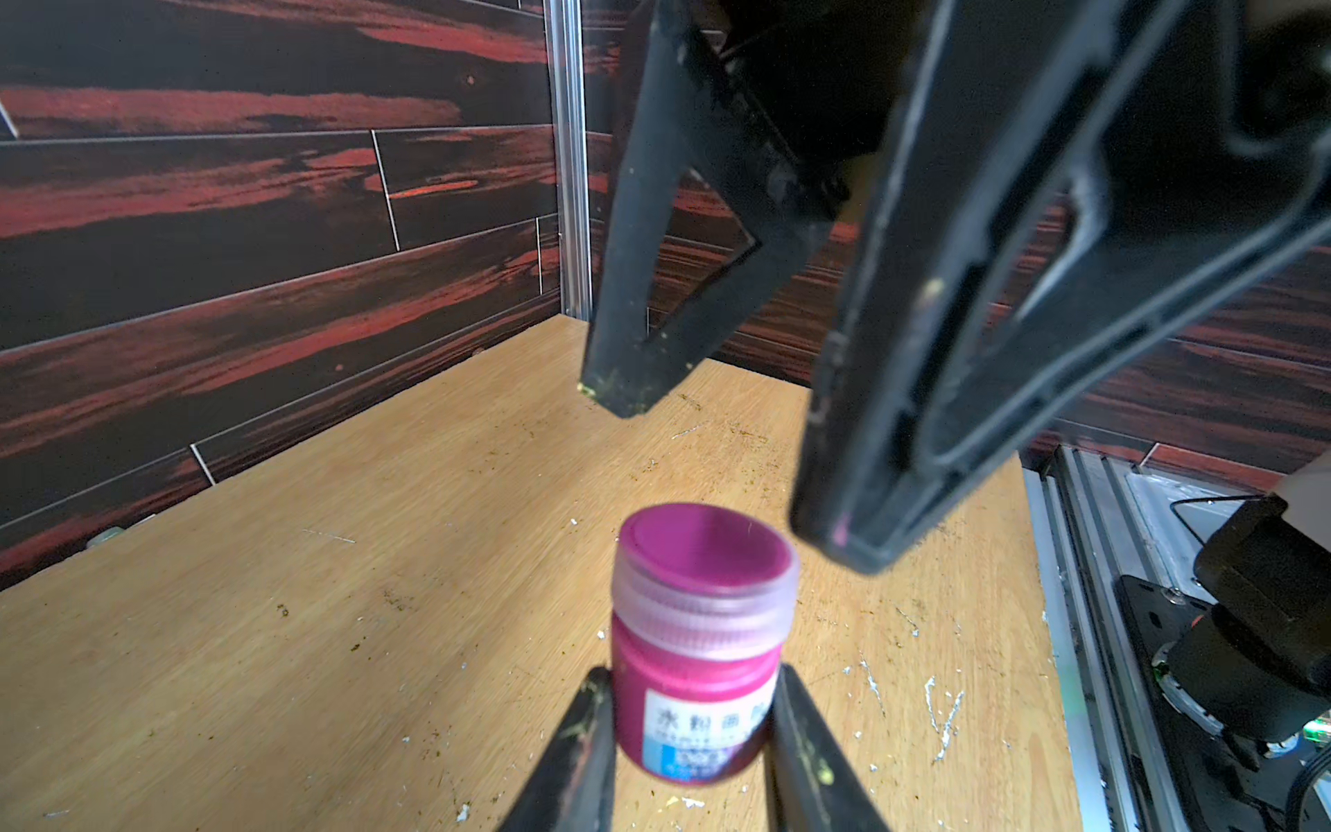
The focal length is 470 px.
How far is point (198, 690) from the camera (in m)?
0.285
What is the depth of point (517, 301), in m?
0.703
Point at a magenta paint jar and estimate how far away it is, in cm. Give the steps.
Position in the image: (704, 584)
Opposite edges: (611, 633), (780, 654)
Apparent size = sqrt((780 - 611)**2 + (654 - 633)**2) = 170 px
Real size ~ 2.8 cm
Distance = focal length * real size / apparent size = 470 * 2.8 / 170 = 7.7 cm
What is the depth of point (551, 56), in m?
0.616
